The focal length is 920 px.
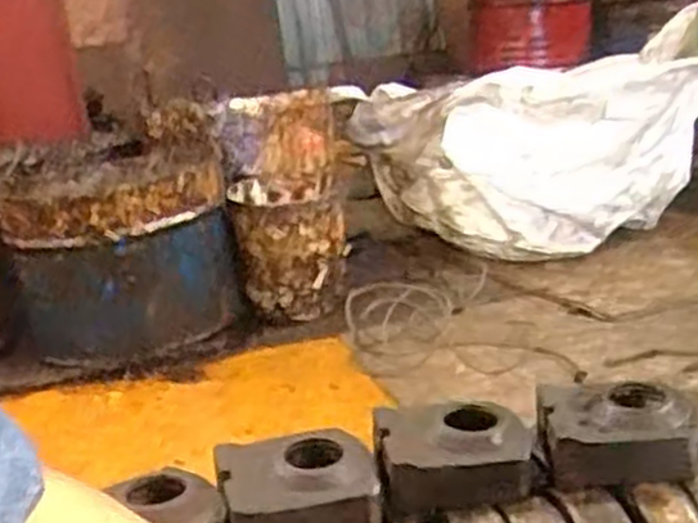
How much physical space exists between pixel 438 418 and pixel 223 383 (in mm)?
1069

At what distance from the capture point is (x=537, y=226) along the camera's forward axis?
2.81 m

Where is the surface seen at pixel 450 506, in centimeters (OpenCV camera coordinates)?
(12.3, 29.8, 110.3)

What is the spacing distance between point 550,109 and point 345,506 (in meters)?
1.93

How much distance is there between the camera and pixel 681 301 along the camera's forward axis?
7.502ft

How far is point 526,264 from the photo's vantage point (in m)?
2.88

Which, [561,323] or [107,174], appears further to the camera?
[107,174]

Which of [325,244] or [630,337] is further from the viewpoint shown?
[325,244]

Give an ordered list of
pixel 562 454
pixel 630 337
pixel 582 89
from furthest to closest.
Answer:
1. pixel 582 89
2. pixel 630 337
3. pixel 562 454

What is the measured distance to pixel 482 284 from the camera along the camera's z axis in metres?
2.64

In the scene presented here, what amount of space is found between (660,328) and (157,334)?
1.26m

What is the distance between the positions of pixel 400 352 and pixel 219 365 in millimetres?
452

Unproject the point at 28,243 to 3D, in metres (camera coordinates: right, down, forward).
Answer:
(-0.824, -0.045, 2.388)

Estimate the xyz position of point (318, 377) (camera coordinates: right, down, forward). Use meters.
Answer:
(-0.072, 0.271, 2.145)

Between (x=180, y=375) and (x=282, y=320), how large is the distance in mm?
395

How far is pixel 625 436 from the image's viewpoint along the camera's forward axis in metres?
1.11

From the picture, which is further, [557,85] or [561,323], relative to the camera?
[557,85]

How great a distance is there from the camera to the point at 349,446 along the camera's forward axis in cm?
114.6

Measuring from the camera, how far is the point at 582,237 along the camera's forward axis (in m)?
2.79

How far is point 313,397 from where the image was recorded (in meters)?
2.06

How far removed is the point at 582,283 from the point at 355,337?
2.434 feet

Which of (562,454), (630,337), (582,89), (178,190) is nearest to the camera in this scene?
(562,454)

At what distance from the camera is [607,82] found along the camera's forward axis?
2642 mm
